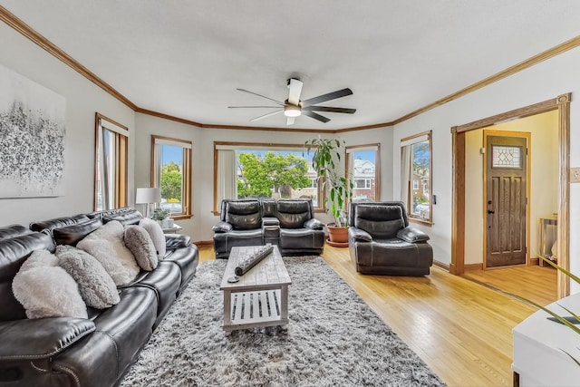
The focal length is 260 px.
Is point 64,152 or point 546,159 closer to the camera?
point 64,152

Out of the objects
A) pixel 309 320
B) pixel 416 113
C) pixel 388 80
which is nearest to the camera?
pixel 309 320

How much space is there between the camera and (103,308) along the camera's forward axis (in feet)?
5.76

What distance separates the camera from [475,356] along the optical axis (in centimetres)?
197

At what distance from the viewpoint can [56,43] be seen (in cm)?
248

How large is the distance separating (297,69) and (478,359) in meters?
3.09

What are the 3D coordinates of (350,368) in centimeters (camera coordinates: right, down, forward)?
(41, 120, 181)

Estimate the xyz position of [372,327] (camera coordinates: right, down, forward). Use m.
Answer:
(0.72, 1.17, 2.32)

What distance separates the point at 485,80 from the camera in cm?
326

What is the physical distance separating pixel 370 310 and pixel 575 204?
7.02ft

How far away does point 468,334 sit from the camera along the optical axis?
2.25 metres

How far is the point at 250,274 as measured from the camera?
2.42 meters

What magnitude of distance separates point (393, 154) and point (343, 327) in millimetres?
4105

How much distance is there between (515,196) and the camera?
13.5 ft

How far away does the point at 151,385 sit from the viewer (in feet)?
5.46

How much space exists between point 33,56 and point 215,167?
133 inches

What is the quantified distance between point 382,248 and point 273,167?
128 inches

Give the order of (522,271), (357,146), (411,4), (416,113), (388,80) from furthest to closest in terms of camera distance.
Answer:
(357,146) → (416,113) → (522,271) → (388,80) → (411,4)

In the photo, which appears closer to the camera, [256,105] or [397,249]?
[397,249]

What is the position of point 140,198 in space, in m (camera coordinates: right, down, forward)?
(-2.26, 0.08, 4.02)

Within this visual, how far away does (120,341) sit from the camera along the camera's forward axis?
1532 mm

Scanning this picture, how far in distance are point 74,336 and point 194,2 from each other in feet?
7.22

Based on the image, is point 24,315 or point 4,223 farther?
point 4,223
